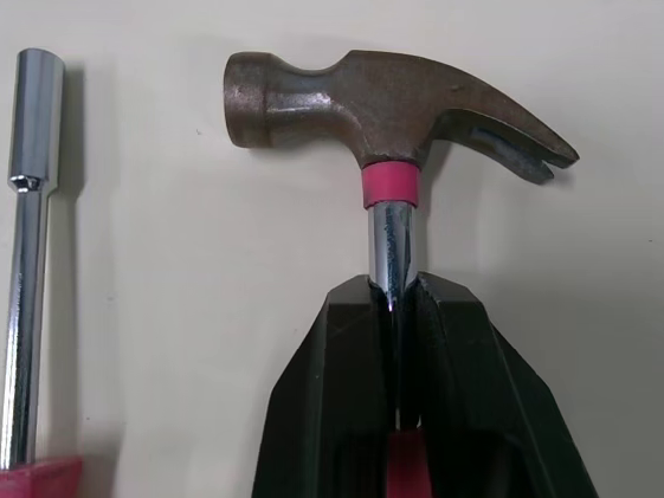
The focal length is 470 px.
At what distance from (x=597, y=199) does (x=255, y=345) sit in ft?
0.274

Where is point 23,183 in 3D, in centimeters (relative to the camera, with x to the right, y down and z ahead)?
(-6.6, -1.4, 10.1)

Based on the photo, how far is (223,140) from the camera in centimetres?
10.9

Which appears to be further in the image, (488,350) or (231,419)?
(231,419)

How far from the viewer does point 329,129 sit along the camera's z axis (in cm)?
10.1

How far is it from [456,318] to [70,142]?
0.093 metres

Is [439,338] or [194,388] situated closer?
[439,338]

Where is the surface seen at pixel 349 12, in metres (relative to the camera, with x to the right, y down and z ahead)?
(0.004, -0.058, 0.114)

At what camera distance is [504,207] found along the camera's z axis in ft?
0.342

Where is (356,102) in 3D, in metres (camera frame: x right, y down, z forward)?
(0.005, -0.030, 0.097)

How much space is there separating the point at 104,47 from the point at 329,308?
0.279 ft

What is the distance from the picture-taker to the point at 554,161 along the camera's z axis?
10.1 centimetres

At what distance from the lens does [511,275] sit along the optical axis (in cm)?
10.1

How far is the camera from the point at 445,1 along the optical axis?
0.376 feet

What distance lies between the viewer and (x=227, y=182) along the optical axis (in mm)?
107

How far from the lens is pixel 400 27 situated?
113mm

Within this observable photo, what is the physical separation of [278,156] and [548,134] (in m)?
0.059

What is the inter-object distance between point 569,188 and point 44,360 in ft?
0.394

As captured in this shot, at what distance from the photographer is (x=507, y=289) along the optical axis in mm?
101

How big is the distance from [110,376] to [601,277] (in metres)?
0.108

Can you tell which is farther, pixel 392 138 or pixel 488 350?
pixel 392 138
